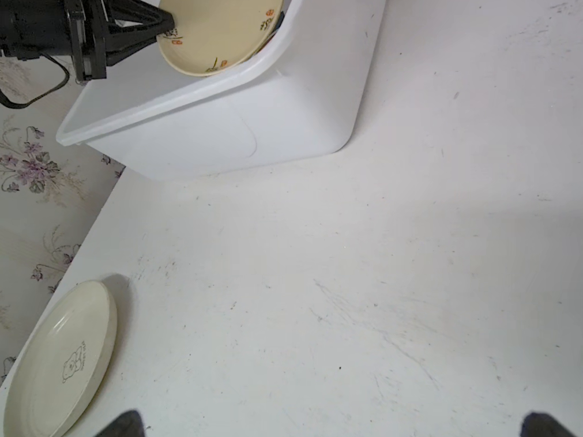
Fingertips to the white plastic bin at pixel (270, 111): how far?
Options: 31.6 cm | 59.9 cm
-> 31.6 cm
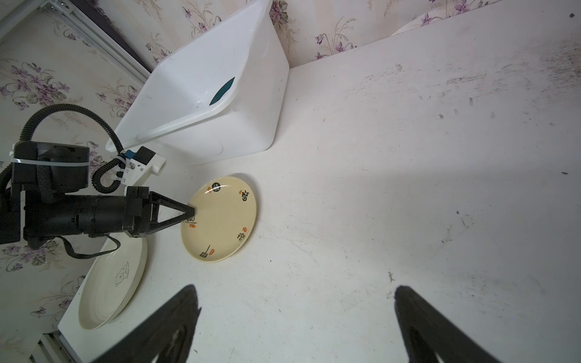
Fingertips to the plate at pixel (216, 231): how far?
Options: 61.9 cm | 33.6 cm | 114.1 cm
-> 33.6 cm
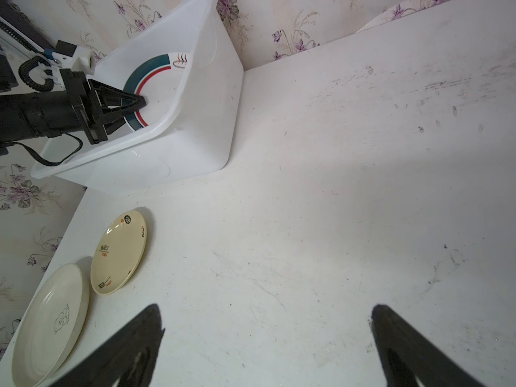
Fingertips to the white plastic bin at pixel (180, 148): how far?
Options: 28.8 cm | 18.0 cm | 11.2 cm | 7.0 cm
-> 28.8 cm
